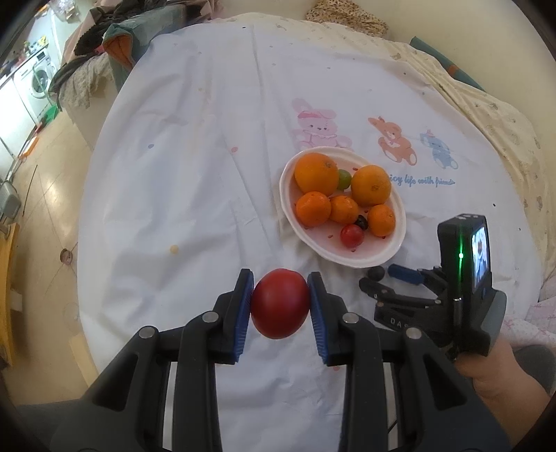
- What depth would a depth sensor at the camera report for the spot at (172, 249)? (Unit: inches) Roughly is fine. Reply in plain English.
- The depth is 8 in.
- Give me the range from the camera to the spot at (150, 152). (Unit: inches) Roughly is fine. Reply in plain English.
- 10 in from the camera.
- Between the spot at (150, 152) and the spot at (362, 261), how far is it? (Unit: inches) Roughly is fine. Reply in plain English.
- I get 13 in.
- Distance from the spot at (426, 241) to the spot at (172, 249)? (Unit: inches) Roughly is fine. Reply in plain English.
- My estimate is 14 in.
